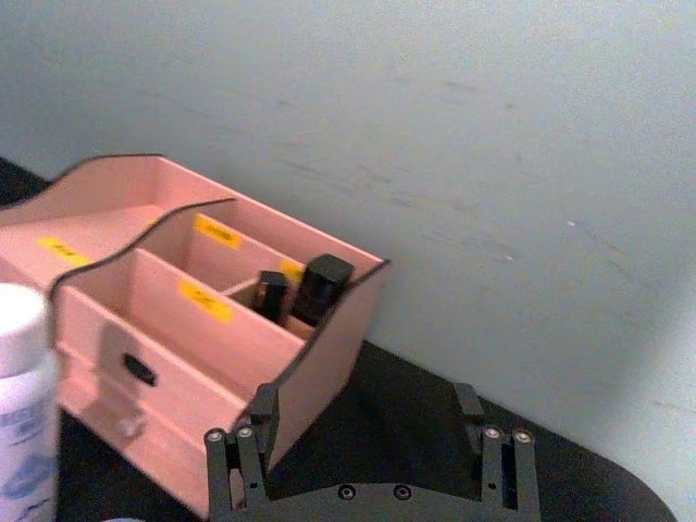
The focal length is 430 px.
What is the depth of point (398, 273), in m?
0.470
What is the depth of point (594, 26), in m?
0.343
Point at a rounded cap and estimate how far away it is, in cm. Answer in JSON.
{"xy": [23, 305], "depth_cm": 17.7}
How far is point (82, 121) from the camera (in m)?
0.586
